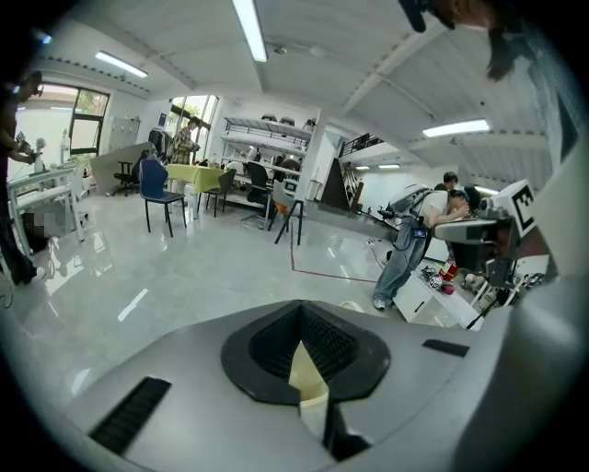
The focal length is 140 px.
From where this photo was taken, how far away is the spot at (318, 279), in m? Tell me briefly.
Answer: Roughly 1.37 meters.
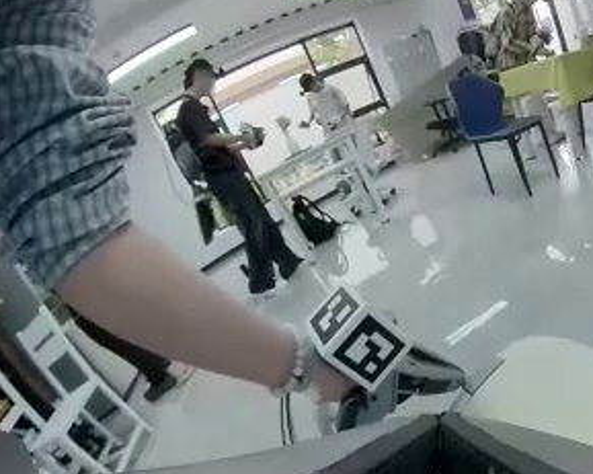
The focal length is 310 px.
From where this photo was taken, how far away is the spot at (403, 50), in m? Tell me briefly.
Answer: Roughly 4.30 meters.
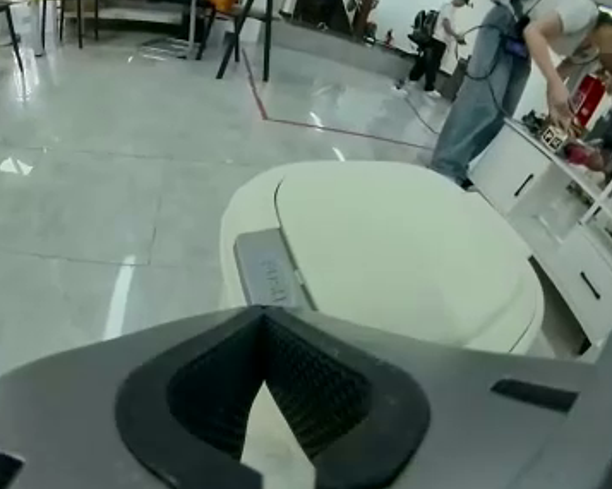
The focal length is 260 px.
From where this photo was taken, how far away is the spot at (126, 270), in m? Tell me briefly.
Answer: Roughly 0.49 meters.
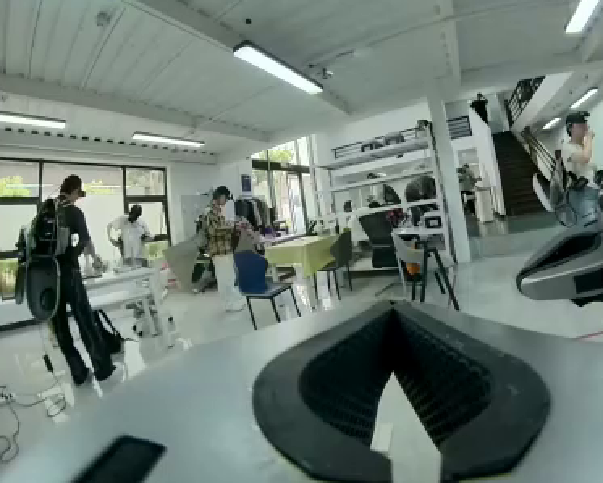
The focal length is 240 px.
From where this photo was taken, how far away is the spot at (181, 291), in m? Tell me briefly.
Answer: Roughly 4.98 meters.
